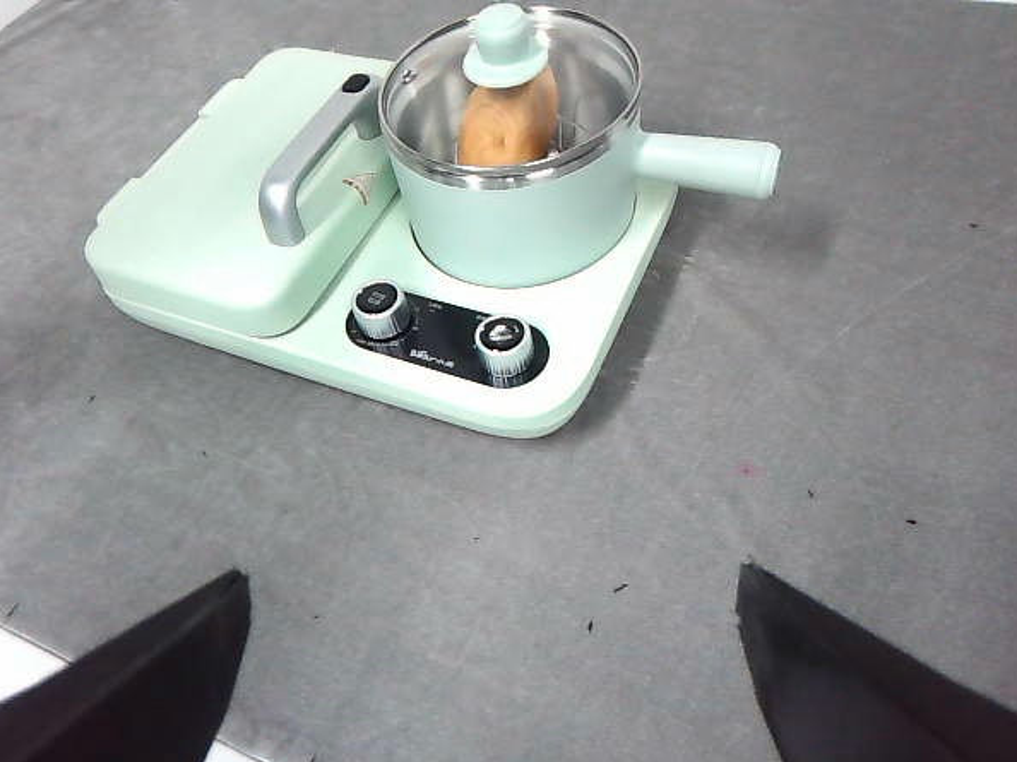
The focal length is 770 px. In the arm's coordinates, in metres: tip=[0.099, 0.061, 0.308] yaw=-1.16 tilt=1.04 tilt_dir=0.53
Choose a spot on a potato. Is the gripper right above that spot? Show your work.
Potato: at (507, 119)
Spot straight below the gripper: below the image
Offset right in the image ≈ -0.020 m
Offset up in the image ≈ 0.360 m
Image right, in the arm's axes = (cos(yaw), sin(yaw)) = (cos(-1.16), sin(-1.16)) = (0.399, -0.917)
Image up, in the arm's axes = (-sin(yaw), cos(yaw)) = (0.917, 0.399)
Move = offset right × image right + offset up × image up = -0.020 × (0.399, -0.917) + 0.360 × (0.917, 0.399) = (0.322, 0.162) m
New position = tip + move = (0.099, 0.061) + (0.322, 0.162) = (0.421, 0.223) m
Length of the move = √(0.322² + 0.162²) = 0.360 m
Lined up (within 0.02 m)? 0.360 ≥ 0.02, so no
